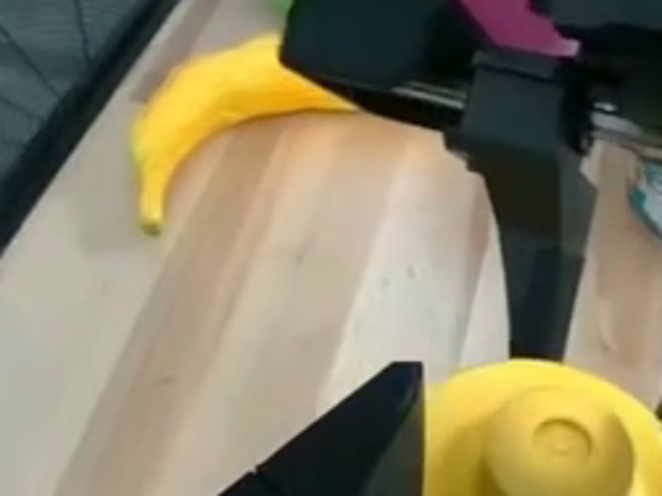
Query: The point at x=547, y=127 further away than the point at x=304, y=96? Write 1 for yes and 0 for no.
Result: 0
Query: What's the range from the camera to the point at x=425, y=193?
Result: 384 millimeters.
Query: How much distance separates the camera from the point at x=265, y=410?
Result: 317 millimeters.
